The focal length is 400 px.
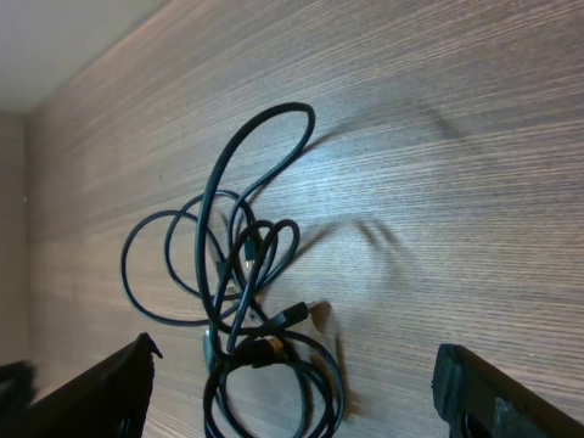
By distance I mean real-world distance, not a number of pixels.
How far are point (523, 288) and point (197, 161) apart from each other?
33.5 cm

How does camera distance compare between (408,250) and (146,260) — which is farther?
(146,260)

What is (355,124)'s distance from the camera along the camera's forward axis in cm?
30.1

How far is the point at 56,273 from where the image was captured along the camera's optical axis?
72.9 centimetres

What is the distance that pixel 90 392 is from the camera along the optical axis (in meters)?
0.068

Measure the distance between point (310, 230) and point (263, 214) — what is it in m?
0.058

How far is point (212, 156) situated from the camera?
420 mm

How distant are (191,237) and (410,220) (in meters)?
0.262

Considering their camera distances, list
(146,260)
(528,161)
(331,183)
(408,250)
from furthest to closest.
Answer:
(146,260) > (331,183) > (408,250) > (528,161)

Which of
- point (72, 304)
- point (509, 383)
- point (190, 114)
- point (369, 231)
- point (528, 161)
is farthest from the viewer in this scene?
point (72, 304)

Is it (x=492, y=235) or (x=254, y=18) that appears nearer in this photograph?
(x=492, y=235)

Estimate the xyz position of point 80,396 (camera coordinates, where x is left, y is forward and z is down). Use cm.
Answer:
(3.5, 6.6, 2.9)

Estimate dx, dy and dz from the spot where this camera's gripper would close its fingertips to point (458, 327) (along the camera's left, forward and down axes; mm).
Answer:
(-105, 155, 35)

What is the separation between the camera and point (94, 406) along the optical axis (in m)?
0.069

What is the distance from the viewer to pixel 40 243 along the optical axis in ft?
2.596

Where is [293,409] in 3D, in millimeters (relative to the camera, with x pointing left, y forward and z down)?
(-2, 344, 167)

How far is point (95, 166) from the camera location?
0.614m

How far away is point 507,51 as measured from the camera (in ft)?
0.754

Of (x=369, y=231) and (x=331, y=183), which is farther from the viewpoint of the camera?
(x=331, y=183)

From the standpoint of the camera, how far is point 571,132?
0.688 feet

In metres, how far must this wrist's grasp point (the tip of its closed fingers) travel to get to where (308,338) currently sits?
0.237

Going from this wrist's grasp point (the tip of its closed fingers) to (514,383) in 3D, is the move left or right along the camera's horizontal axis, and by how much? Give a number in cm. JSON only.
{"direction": "right", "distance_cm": 3.9}

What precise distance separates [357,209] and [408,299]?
76 millimetres

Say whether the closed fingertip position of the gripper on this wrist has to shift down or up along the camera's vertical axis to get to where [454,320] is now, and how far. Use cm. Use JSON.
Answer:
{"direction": "down", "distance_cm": 3.1}

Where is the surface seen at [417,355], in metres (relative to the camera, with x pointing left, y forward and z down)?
(-0.087, 0.269, 0.094)

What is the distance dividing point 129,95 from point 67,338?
447 mm

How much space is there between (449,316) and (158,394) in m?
0.391
